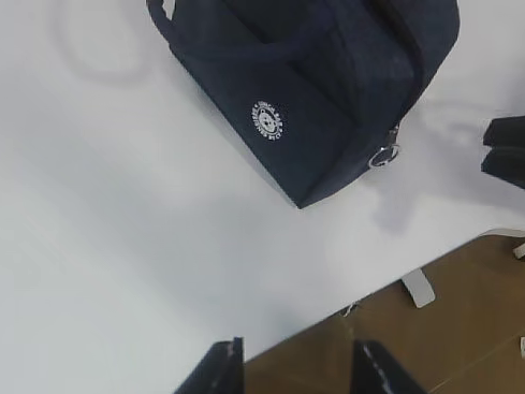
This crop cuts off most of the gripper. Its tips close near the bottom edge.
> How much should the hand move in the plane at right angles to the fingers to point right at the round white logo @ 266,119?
left 2.3 cm; up 0.8 cm
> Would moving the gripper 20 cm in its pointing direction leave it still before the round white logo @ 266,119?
yes
